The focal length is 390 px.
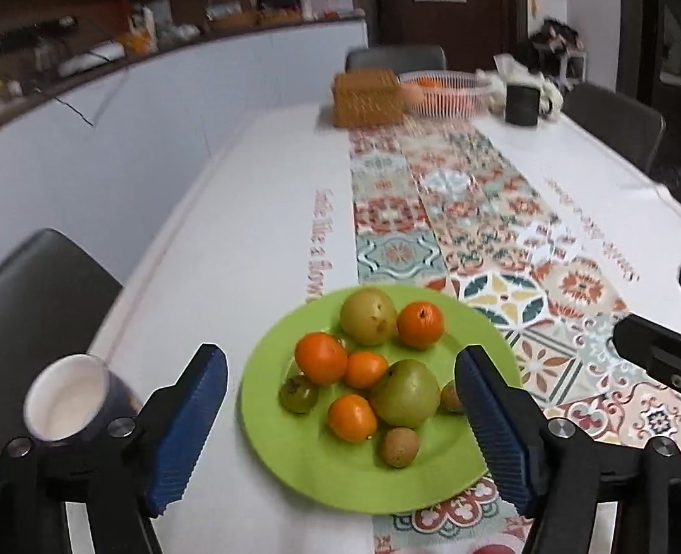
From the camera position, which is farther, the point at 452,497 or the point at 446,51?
the point at 446,51

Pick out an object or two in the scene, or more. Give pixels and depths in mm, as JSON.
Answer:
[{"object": "green plate", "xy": [307, 470], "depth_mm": 243}, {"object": "oranges", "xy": [320, 358], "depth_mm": 278}]

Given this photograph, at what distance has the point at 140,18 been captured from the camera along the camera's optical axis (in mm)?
1240

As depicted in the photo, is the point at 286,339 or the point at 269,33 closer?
the point at 286,339

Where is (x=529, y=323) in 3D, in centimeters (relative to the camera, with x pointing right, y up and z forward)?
(18.3, -4.8, 34.5)

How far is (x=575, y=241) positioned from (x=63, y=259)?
0.664 meters

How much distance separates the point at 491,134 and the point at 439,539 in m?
0.783

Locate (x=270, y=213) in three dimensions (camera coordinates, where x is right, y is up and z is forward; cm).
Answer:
(-10.3, 9.2, 56.1)

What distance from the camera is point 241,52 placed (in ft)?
5.317

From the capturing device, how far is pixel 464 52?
2023mm

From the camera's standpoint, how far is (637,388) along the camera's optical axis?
263 mm

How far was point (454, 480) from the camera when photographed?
0.223m

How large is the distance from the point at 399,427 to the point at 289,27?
184.9 cm

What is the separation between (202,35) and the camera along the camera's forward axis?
164.7cm

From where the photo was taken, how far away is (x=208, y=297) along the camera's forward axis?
421 millimetres

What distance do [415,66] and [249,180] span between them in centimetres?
86.6

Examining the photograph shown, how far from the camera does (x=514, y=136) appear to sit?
0.751 metres

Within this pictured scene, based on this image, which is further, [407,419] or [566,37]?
[566,37]
